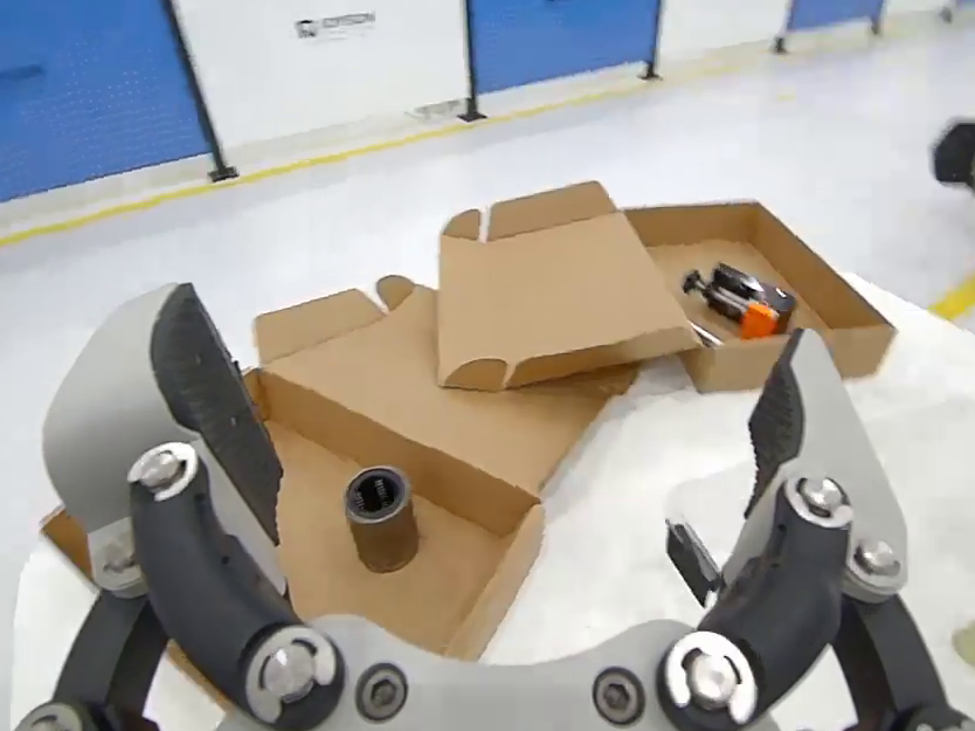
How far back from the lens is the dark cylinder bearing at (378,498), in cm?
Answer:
43.9 cm
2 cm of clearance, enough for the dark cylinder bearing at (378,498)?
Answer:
No
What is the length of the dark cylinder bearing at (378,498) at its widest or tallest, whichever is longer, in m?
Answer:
0.081 m
